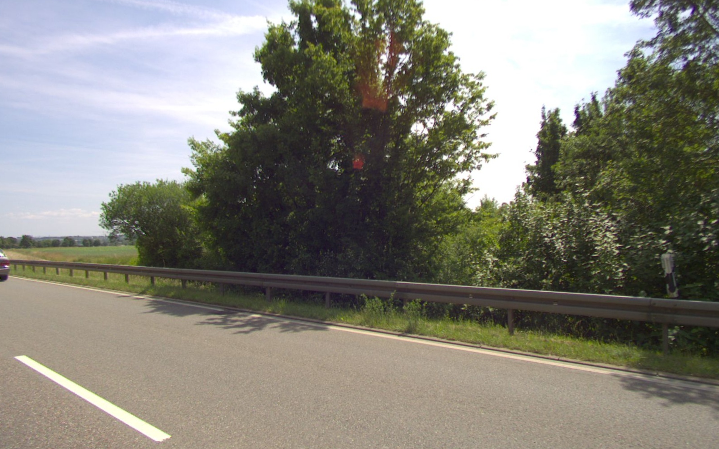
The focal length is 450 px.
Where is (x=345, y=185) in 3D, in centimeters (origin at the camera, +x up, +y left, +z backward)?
(111, 44, -1320)

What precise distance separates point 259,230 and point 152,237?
27001 mm

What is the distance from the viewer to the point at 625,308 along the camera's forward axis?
629cm

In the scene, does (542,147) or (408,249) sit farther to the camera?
(542,147)

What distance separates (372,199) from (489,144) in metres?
3.51

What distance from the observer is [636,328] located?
26.6 ft

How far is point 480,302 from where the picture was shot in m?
7.50

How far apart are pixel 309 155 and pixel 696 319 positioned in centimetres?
1031

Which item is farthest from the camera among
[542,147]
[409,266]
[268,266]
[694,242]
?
[542,147]

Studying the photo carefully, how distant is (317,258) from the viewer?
13.1 m

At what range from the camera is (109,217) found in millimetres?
34333

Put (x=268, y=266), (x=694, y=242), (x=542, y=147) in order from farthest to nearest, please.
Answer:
(x=542, y=147) → (x=268, y=266) → (x=694, y=242)

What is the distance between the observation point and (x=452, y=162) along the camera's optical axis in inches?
497

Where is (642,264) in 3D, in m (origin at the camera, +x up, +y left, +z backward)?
(-0.70, -4.96, -8.20)

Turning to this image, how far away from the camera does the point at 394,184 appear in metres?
13.5

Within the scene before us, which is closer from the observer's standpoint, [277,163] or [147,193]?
[277,163]

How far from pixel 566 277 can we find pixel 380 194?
16.3 feet

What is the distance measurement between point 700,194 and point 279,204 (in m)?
10.5

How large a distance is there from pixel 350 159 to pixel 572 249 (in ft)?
24.4

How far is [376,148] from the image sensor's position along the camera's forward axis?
14911 millimetres

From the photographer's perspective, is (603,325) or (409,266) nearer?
(603,325)

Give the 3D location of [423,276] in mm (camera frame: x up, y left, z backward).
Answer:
(-1356, -1687, -12033)

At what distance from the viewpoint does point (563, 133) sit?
2557 cm
